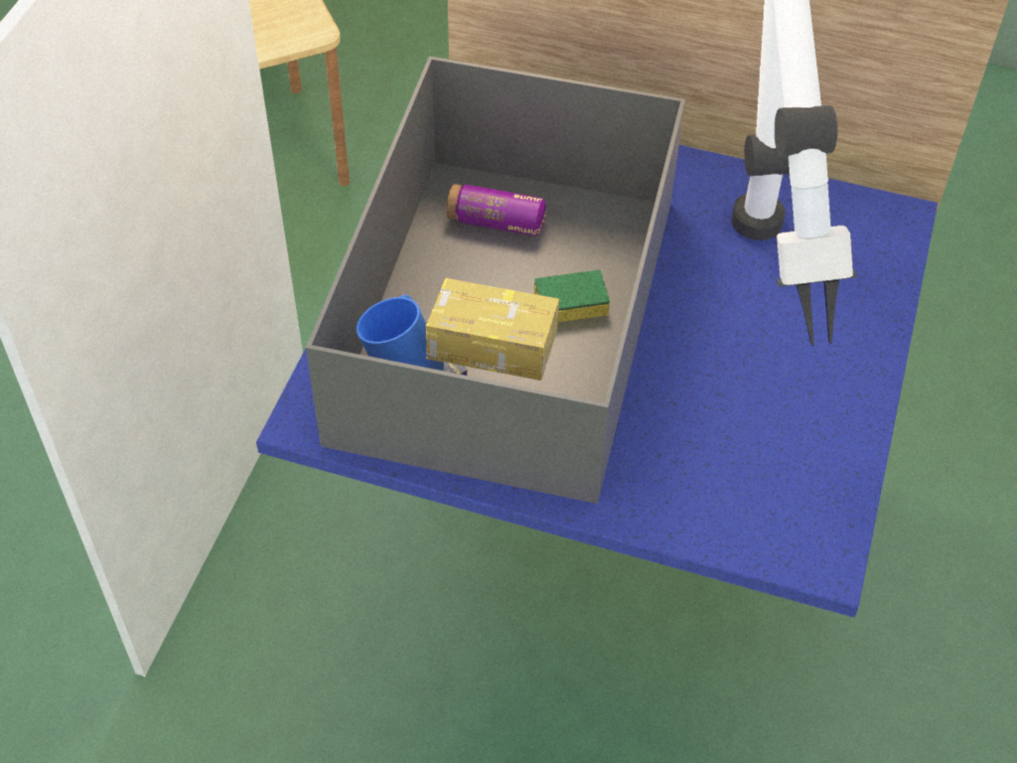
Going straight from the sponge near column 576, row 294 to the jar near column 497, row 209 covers twenty centimetres.
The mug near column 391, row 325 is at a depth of two hundred five centimetres.
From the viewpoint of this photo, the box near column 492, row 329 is one hundred ninety-six centimetres away.
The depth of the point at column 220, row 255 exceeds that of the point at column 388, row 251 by forty-seven centimetres.
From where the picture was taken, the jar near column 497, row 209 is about two hundred thirty-one centimetres away.
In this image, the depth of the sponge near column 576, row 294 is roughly two hundred twenty-three centimetres.
